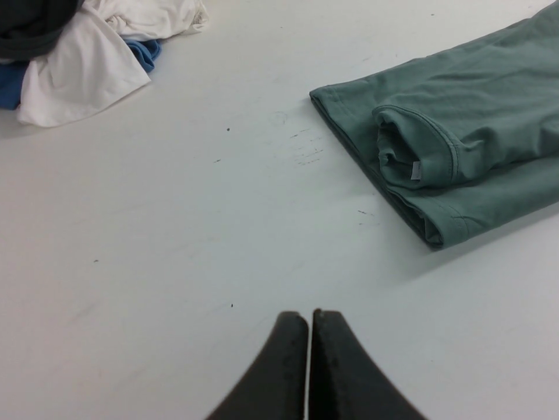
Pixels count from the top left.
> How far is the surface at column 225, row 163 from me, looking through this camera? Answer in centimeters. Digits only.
50
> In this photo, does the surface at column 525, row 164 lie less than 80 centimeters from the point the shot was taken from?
yes
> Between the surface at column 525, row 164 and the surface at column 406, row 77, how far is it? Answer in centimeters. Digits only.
17
